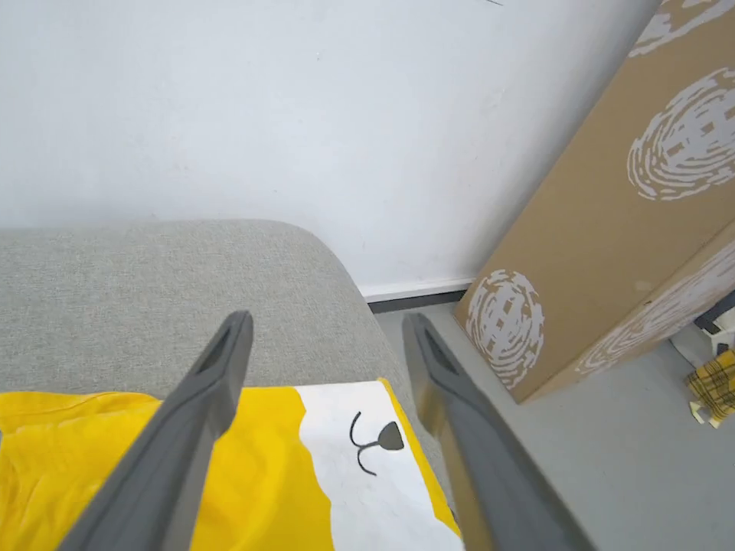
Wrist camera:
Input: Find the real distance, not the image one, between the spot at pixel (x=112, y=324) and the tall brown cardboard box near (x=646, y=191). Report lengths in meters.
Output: 0.646 meters
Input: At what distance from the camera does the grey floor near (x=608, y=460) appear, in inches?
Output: 28.5 inches
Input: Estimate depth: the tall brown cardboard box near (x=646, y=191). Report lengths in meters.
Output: 0.538 meters
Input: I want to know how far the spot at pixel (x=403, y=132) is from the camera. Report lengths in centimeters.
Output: 54.2 centimeters
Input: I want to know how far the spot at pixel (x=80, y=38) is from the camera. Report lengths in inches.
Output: 12.3 inches
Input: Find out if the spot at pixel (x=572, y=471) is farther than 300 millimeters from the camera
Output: yes
